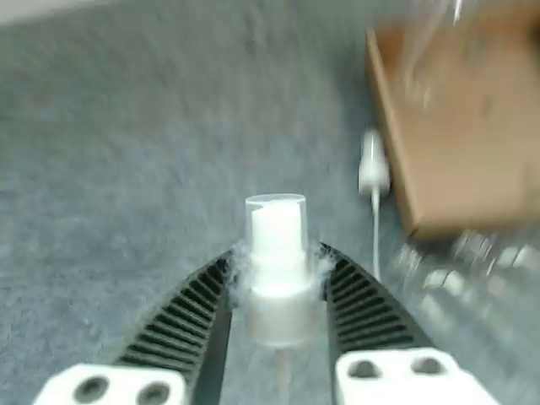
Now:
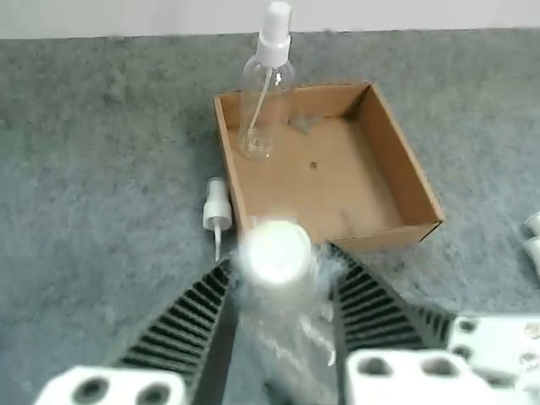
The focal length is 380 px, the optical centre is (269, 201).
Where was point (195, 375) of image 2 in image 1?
on the gripper
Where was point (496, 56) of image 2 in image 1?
out of view
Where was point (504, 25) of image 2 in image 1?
out of view
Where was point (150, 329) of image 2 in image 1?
on the gripper
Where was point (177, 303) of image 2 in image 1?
on the gripper
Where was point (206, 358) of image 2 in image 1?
on the gripper
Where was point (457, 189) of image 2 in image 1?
out of view
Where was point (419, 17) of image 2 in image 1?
out of view
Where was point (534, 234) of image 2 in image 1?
out of view
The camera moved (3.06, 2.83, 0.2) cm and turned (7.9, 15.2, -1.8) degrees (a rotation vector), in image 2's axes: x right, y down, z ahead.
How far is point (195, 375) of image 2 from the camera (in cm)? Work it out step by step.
Same point in image 1: it moves with the camera, so can't triangulate
Depth by eye ~ 8.2 cm
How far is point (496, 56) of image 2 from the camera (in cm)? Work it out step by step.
Same point in image 1: out of view, so can't triangulate
Depth by eye ~ 54.6 cm
